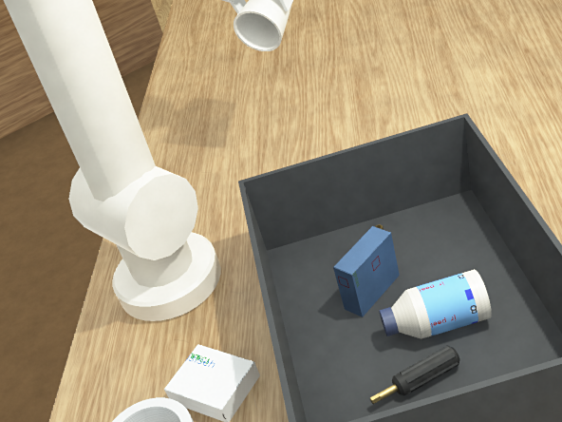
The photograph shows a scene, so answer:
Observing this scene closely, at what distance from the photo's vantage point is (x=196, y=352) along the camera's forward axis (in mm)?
876

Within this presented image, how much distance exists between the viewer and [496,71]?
1.231 meters

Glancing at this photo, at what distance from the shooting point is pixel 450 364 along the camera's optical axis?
30.88 inches

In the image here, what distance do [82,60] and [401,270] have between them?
441 millimetres

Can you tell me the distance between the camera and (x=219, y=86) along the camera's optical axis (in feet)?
4.639

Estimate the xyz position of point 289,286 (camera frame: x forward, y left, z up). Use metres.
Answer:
(0.956, -0.010, -0.095)

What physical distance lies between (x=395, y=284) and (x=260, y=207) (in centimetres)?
19.9

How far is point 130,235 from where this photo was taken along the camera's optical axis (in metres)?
0.871

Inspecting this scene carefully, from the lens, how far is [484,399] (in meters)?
0.644

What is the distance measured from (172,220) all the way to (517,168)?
1.557ft

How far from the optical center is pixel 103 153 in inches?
33.25

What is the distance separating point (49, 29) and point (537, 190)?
0.626m

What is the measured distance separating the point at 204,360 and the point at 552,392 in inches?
15.21

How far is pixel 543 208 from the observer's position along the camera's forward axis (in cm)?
95.8

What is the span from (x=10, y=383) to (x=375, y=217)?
153.3 centimetres

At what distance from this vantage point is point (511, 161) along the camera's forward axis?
3.434 ft

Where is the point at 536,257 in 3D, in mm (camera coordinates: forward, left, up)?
(810, -276, -50)

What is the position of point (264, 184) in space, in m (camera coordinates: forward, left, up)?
(0.957, 0.021, 0.033)
